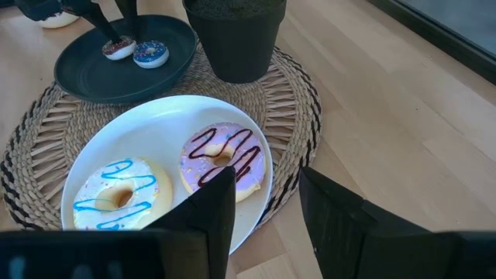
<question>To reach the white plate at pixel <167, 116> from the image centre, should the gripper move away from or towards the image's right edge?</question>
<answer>Away from</answer>
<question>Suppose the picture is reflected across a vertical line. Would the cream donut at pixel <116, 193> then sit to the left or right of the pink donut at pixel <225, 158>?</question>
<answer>Right</answer>
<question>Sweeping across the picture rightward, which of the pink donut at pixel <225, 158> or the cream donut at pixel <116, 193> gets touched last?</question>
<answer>The pink donut</answer>
